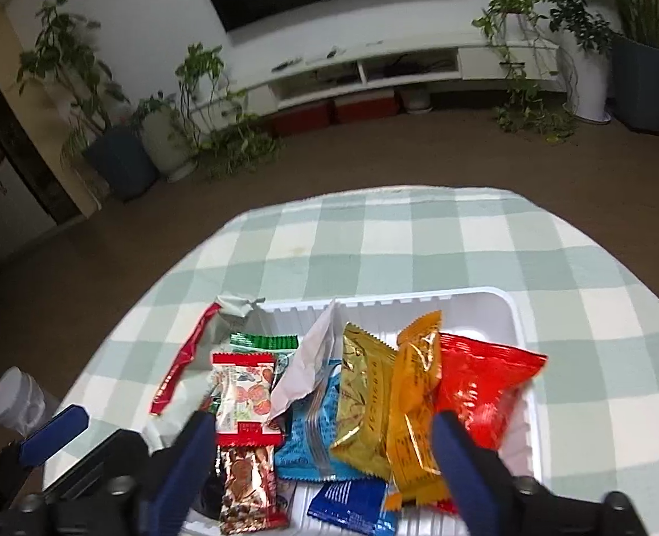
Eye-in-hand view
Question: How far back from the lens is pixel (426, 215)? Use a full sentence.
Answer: The distance between the camera and pixel (426, 215) comes out to 0.37 meters.

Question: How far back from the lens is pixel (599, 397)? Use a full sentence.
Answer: The distance between the camera and pixel (599, 397) comes out to 0.18 meters.

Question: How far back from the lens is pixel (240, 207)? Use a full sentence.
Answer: The distance between the camera and pixel (240, 207) comes out to 1.54 meters.

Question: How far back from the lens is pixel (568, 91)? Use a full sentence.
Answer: The distance between the camera and pixel (568, 91) comes out to 1.34 meters.

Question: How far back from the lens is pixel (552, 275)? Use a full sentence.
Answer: The distance between the camera and pixel (552, 275) comes out to 0.27 meters.

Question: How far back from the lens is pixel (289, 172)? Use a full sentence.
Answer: The distance between the camera and pixel (289, 172) comes out to 1.63 meters.

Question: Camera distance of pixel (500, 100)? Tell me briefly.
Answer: The range from the camera to pixel (500, 100) is 1.68 meters.

